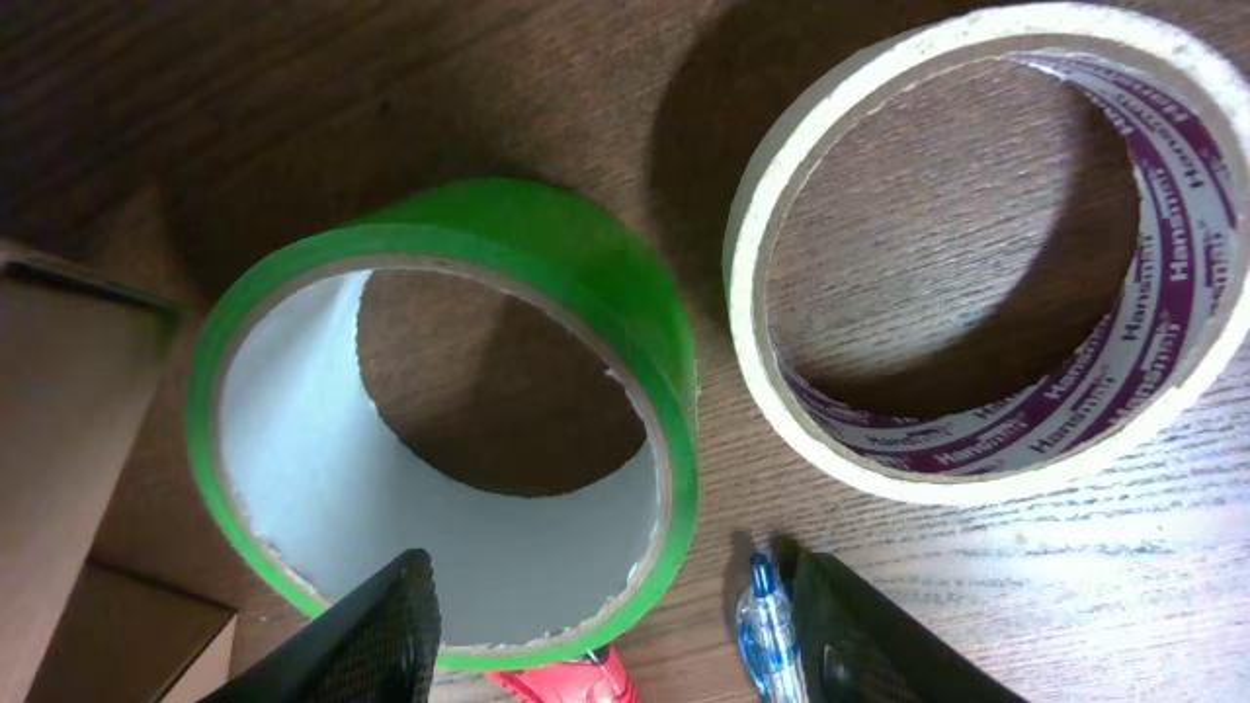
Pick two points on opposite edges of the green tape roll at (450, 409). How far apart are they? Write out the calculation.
Actual size: about 8.6 cm
Edge pixels: (186, 424), (694, 424)
Apparent size = 694 - 186 = 508 px
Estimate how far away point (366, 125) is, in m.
0.135
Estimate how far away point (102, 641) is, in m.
0.175
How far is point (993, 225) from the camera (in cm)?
13.0
